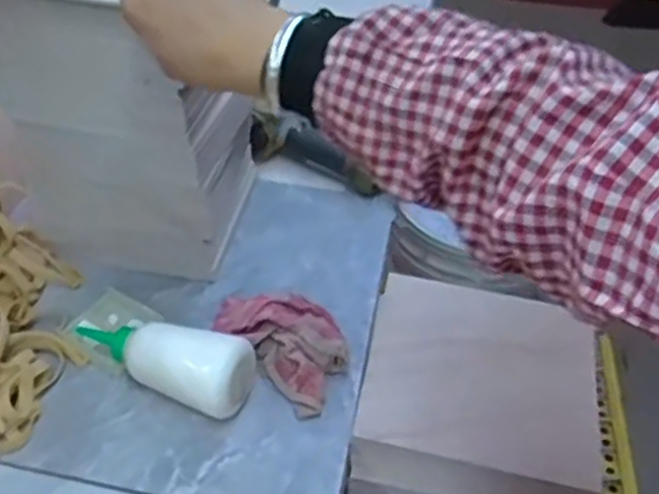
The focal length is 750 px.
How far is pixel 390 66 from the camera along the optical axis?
378 mm

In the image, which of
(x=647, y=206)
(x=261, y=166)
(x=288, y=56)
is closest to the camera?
(x=647, y=206)

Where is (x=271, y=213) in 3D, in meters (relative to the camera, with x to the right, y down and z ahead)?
(-0.063, -0.037, 0.803)

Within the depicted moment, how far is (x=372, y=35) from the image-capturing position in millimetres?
383

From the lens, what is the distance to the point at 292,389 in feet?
2.03

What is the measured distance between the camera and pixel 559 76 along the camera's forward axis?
12.68 inches

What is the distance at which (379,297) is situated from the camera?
715 millimetres

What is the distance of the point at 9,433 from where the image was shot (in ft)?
1.88

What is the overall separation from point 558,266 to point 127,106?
393mm

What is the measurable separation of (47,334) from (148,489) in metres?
0.17

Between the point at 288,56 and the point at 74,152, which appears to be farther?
the point at 74,152

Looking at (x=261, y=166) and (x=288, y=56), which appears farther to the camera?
(x=261, y=166)

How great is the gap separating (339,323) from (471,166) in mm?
348

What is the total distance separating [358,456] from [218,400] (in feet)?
0.40

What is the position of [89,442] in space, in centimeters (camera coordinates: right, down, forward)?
(-18.9, 15.4, 57.8)

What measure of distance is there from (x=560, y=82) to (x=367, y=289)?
426mm

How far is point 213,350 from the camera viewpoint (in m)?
0.59

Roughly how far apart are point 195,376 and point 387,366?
16.8 cm

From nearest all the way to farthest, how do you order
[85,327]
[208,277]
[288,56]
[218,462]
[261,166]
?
[288,56]
[218,462]
[85,327]
[208,277]
[261,166]

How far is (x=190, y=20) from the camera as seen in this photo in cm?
44.8

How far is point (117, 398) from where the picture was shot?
0.61 meters

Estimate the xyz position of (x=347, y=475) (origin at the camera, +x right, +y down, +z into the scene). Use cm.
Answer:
(1.3, 17.6, 57.5)

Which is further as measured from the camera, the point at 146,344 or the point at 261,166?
the point at 261,166
